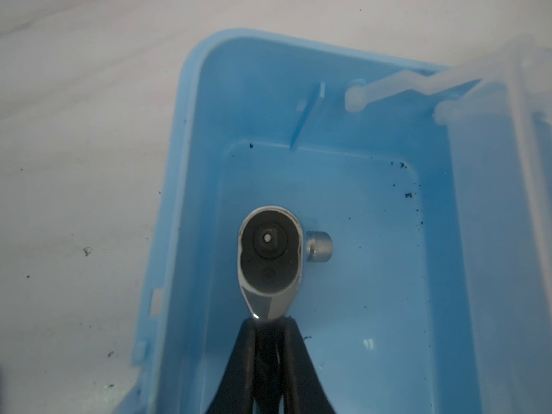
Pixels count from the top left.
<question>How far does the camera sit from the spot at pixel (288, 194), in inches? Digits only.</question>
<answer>6</answer>
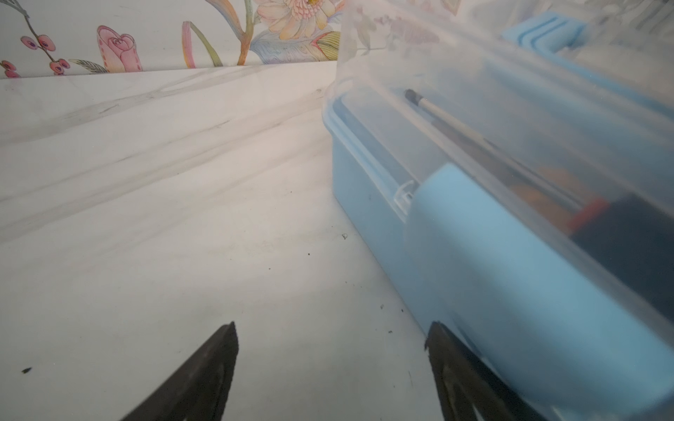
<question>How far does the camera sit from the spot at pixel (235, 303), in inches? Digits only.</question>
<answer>6</answer>
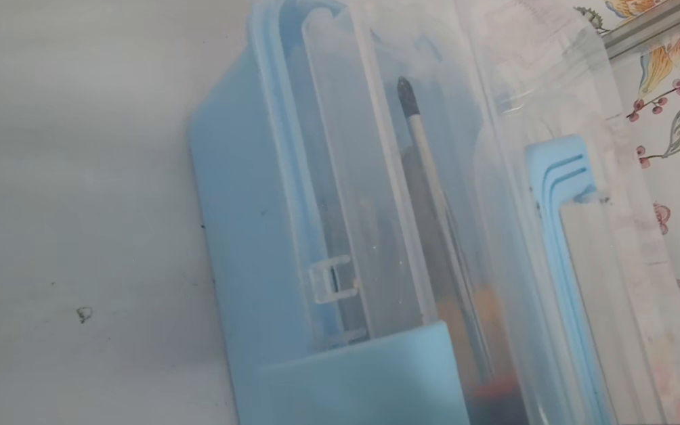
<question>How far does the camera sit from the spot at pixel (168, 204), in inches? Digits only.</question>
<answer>7</answer>
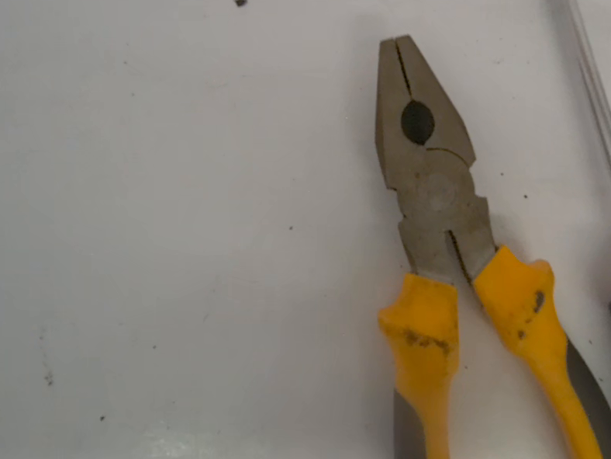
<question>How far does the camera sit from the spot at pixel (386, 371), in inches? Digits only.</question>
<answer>6</answer>
